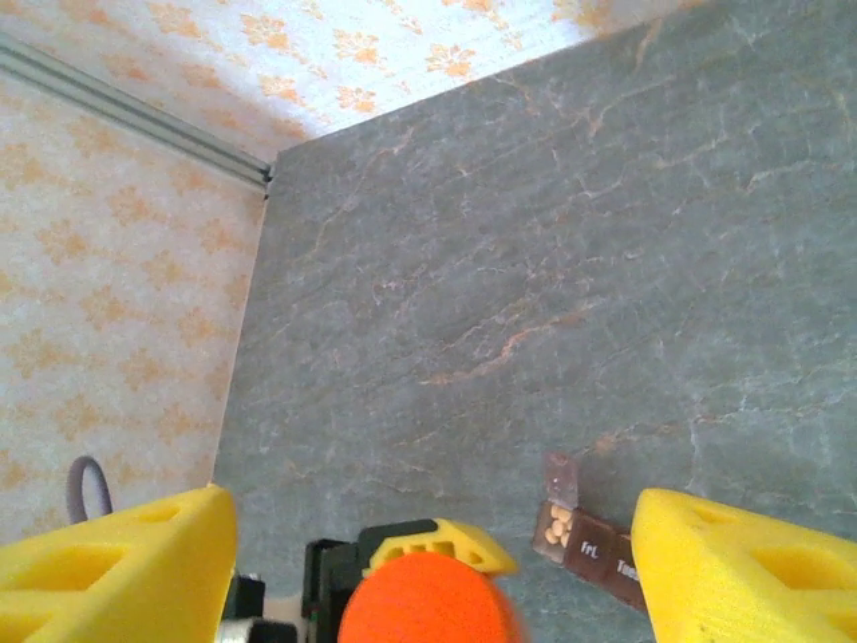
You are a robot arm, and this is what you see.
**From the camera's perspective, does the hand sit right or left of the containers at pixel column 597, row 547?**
left

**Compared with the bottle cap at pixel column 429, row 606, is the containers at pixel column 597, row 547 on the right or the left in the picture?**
right

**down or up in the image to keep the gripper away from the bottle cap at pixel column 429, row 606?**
up

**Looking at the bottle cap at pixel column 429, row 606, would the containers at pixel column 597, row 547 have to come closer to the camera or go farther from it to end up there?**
closer

